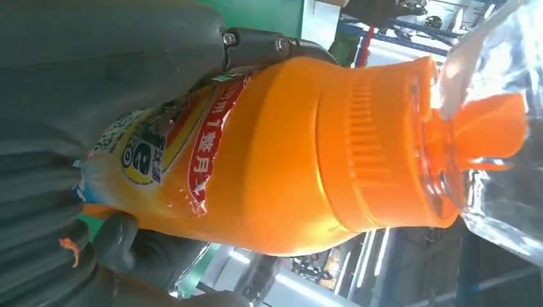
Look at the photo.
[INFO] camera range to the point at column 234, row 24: 54.0 centimetres
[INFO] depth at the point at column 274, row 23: 71.4 centimetres
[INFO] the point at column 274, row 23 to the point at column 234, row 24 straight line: 20.9 centimetres
